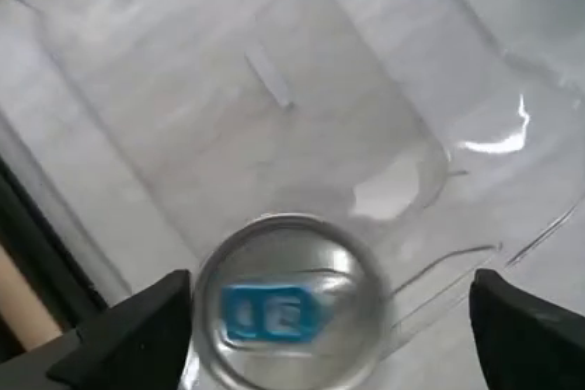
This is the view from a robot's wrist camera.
The gripper's remaining advance to be level with the blue-tab can at pixel (282,316) is 11.6 cm.
The horizontal and vertical correction to target the blue-tab can at pixel (282,316) is 1.6 cm to the left and 8.0 cm down.
